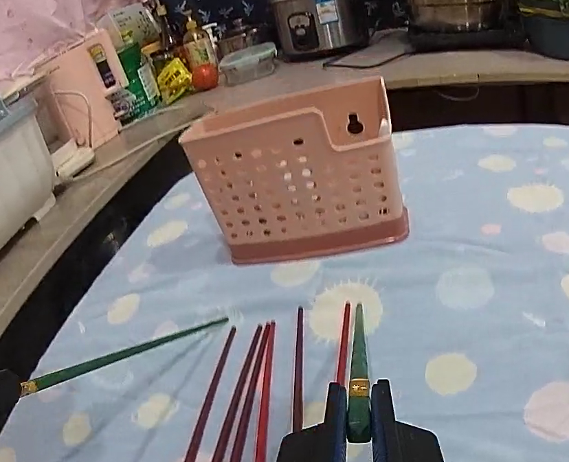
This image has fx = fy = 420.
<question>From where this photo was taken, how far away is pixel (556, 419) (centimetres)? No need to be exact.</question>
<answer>20 centimetres</answer>
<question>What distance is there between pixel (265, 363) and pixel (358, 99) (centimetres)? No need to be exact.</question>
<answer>25 centimetres</answer>
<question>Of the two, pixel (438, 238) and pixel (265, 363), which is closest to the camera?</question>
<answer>Pixel (265, 363)</answer>
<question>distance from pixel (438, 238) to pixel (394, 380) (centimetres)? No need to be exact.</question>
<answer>16 centimetres</answer>
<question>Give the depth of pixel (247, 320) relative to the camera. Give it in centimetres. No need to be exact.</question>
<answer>37 centimetres</answer>
